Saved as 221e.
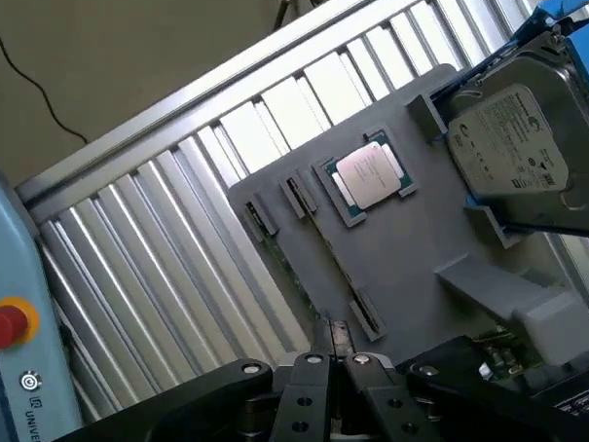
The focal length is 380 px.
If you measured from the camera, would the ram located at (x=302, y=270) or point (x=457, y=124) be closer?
point (x=457, y=124)
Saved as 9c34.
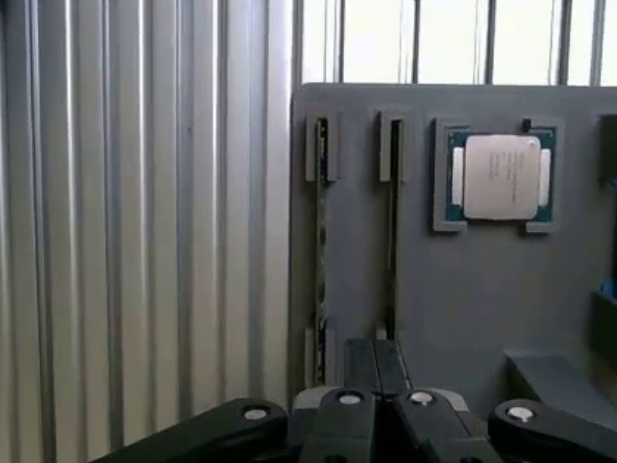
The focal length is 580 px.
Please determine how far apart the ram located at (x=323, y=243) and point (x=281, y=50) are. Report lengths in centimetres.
10.6
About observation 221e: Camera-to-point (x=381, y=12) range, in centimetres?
30.8
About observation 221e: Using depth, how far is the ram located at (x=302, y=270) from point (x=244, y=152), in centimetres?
10.9
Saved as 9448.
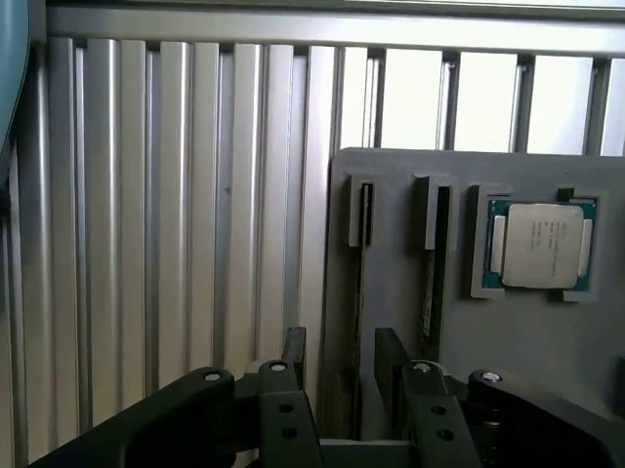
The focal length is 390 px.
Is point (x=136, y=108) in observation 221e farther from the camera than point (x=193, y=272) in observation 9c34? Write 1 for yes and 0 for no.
1
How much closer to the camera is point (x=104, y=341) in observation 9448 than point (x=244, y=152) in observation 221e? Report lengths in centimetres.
9.5
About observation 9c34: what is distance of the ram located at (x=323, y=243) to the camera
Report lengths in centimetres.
30.7
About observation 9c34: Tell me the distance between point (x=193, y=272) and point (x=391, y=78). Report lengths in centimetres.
15.2
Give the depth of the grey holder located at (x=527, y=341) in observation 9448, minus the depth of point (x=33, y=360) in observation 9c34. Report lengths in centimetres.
-13.1
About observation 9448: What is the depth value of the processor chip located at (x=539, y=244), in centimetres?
19.0
